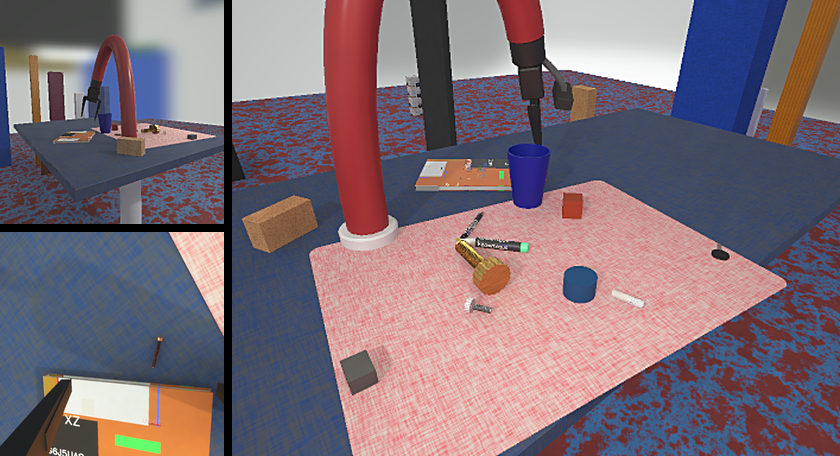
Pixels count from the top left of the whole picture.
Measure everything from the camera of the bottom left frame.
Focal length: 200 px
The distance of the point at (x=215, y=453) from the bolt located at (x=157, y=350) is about 4.1 inches.
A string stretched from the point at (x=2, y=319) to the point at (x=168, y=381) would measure 7.5 inches.
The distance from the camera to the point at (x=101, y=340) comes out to 7.4 inches.
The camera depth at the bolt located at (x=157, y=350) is 6.7 inches.
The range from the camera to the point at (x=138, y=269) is 6.6 inches.
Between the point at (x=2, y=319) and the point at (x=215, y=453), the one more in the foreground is the point at (x=215, y=453).
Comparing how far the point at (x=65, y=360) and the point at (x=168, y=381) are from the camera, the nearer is the point at (x=168, y=381).
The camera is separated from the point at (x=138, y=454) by 7.2 inches.
